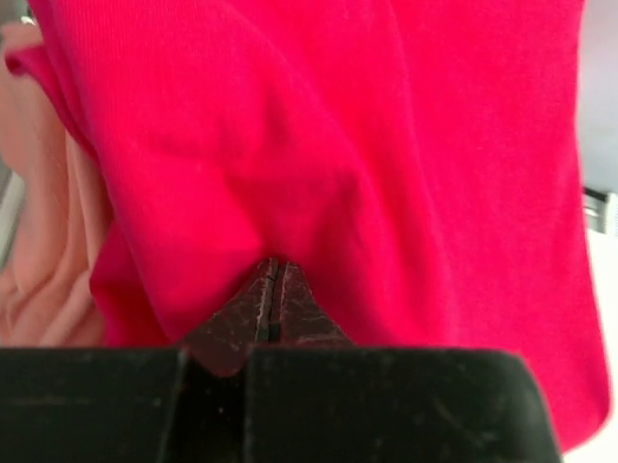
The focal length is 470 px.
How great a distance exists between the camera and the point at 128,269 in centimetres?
13.0

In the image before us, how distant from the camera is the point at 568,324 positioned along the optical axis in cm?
20.9

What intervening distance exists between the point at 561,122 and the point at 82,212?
193 millimetres

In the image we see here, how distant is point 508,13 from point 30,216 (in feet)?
0.635

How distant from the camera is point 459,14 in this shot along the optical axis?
18.4 centimetres

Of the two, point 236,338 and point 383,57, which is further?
point 383,57

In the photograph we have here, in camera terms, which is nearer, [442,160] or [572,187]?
[442,160]

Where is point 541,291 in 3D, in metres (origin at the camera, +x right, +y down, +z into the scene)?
(0.101, 0.026, 0.204)

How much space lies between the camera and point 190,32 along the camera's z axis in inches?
4.64

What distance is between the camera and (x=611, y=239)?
0.379 meters

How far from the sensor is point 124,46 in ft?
0.363

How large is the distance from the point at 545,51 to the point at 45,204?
200mm

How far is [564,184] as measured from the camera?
205 millimetres

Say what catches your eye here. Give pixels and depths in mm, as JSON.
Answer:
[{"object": "salmon-pink shirt", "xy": [36, 204], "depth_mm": 135}, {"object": "crimson t-shirt", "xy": [342, 134], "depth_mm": 144}]

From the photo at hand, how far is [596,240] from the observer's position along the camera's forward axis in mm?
369

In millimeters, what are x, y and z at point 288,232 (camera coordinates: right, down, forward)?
(-6, 0, 142)

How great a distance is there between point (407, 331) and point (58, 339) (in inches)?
4.27

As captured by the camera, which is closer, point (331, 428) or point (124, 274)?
point (331, 428)
